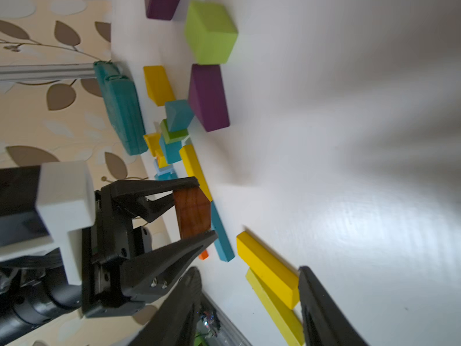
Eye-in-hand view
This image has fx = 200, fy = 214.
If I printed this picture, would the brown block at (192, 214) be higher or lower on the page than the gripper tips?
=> higher
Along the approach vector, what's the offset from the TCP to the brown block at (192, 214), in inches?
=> 3.8
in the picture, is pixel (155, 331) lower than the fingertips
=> yes
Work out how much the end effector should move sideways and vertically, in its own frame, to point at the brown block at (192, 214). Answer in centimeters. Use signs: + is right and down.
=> [-5.6, 4.1]
